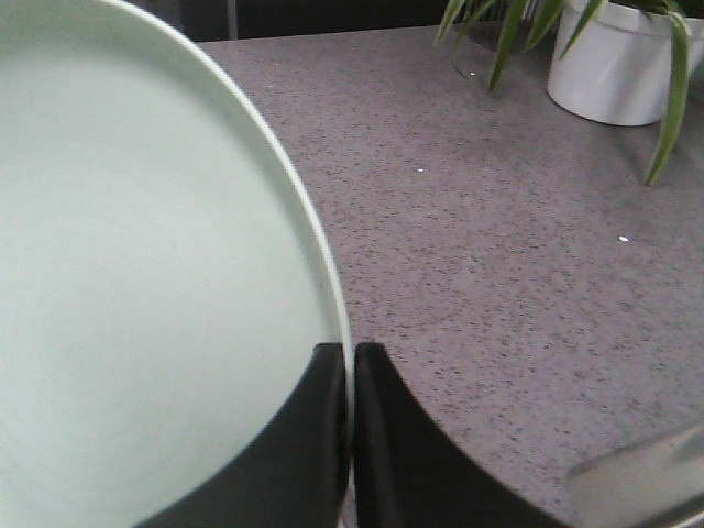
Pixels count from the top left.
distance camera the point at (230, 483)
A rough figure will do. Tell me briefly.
Around 66 mm.
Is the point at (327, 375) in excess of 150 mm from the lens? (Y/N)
N.
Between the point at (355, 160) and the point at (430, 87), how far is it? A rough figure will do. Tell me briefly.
approx 200 mm
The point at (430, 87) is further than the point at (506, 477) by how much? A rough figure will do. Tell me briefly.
About 369 mm further away.
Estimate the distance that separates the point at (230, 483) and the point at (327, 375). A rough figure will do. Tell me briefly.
Approximately 34 mm.
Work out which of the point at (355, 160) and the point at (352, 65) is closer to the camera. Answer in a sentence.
It looks like the point at (355, 160) is nearer.
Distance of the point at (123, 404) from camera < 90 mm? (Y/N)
N.
